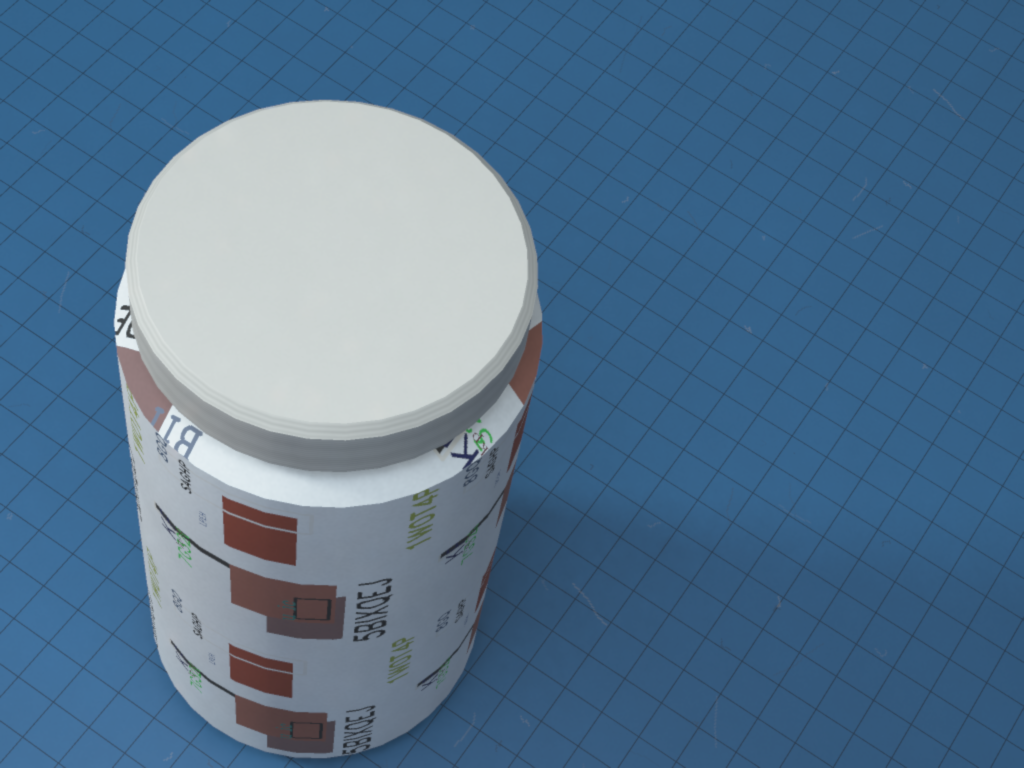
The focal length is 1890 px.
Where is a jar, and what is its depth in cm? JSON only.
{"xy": [324, 415], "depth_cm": 30.6}
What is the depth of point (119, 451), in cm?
46.7
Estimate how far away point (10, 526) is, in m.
0.454
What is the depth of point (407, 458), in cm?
31.8
